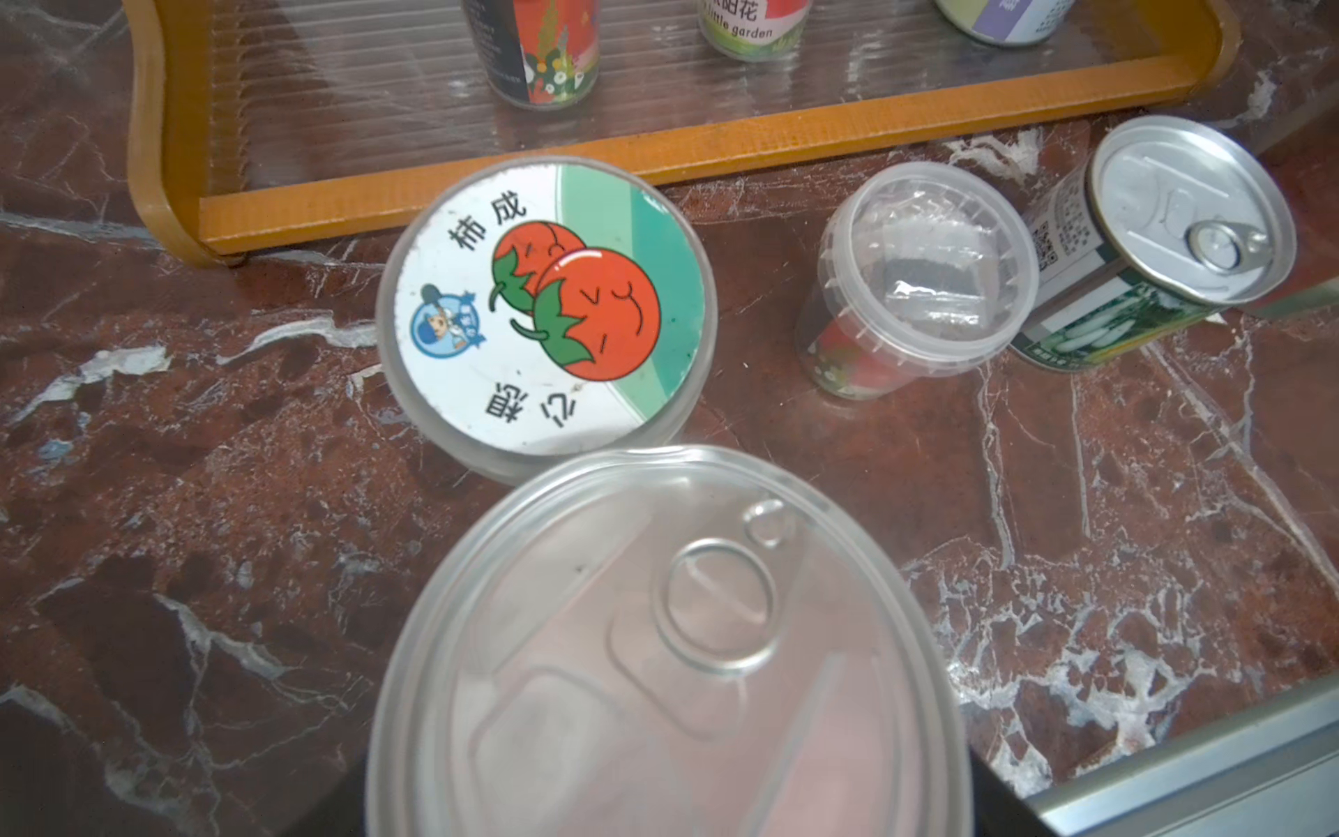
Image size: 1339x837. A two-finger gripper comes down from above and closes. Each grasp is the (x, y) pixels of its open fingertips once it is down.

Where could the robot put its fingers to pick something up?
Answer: [[800, 228], [973, 400]]

